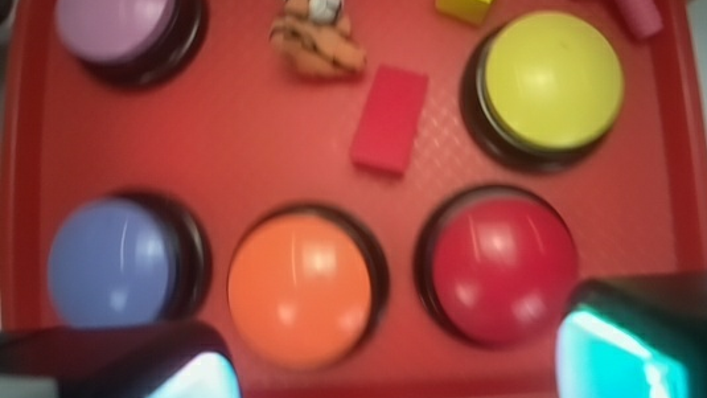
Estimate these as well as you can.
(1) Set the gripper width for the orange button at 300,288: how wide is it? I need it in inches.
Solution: 2.8 inches.
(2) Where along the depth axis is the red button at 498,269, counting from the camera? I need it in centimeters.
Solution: 21.1 centimeters.
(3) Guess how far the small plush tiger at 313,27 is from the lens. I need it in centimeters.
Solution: 22.5 centimeters.
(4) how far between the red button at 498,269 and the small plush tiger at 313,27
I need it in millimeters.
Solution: 155 millimeters.
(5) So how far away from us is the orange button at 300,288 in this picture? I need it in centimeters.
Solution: 21.2 centimeters.
